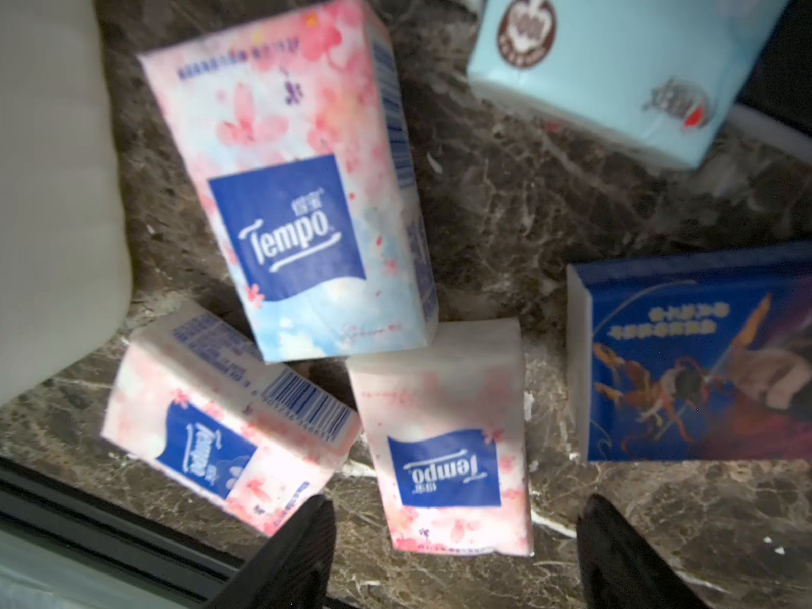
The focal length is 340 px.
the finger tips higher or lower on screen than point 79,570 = higher
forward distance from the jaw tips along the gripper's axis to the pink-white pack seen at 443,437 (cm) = 1.4
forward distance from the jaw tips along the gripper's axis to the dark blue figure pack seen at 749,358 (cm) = 0.7
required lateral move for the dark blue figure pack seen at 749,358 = right
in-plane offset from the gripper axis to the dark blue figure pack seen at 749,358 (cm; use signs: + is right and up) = [7.2, 4.1]
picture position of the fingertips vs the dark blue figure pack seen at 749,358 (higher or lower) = lower
